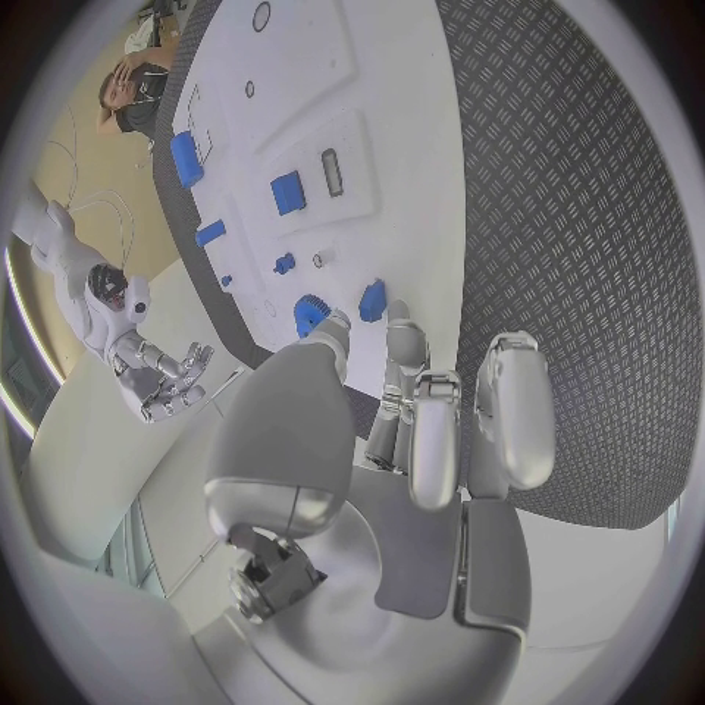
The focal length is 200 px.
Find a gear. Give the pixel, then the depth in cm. [309, 313], 19.7 cm
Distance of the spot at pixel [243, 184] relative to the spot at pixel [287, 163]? 8.0 cm
